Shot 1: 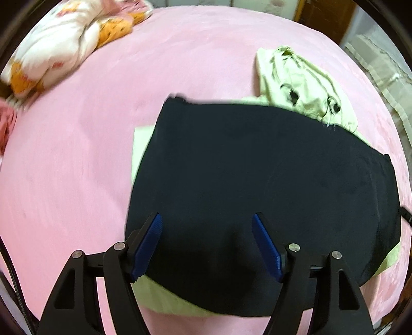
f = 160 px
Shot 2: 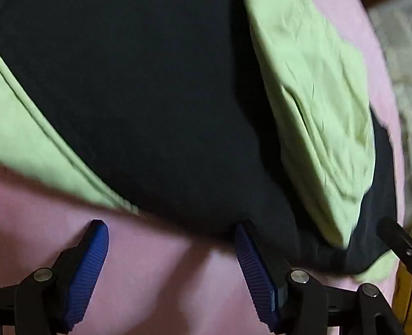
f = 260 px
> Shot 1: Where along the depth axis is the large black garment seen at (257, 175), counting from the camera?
Roughly 180 millimeters from the viewpoint.
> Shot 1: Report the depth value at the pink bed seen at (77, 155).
The depth is 209 millimeters.
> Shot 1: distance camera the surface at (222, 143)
Its depth is about 196 millimeters.
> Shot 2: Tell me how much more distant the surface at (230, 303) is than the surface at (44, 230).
63 millimeters more distance.
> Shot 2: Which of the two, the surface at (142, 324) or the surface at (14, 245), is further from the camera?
The surface at (142, 324) is the farther one.
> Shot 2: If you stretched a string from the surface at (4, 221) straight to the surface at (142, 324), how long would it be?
I get 89 millimeters.
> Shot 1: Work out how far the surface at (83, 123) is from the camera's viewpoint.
Depth: 234 millimeters.
